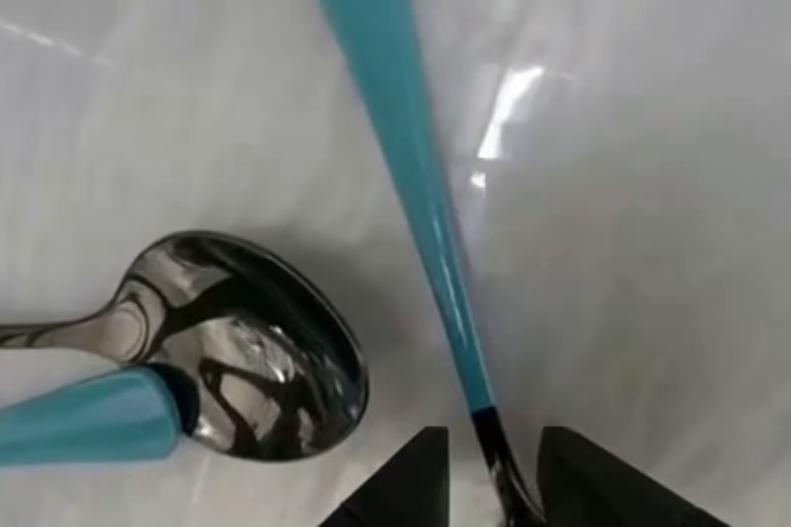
### Which way should I push the silver spoon @ (249,366) to get it farther from the teal-handled spoon @ (413,198): left or right, from the camera's view?
Left

### After rotating the frame by 180°, which direction from the silver spoon @ (249,366), left or right, would you look to find the teal-handled spoon @ (413,198)?
Left

### Suppose the photo is turned upside down. Does the silver spoon @ (249,366) end up nearer the bottom than the teal-handled spoon @ (413,198)?
No

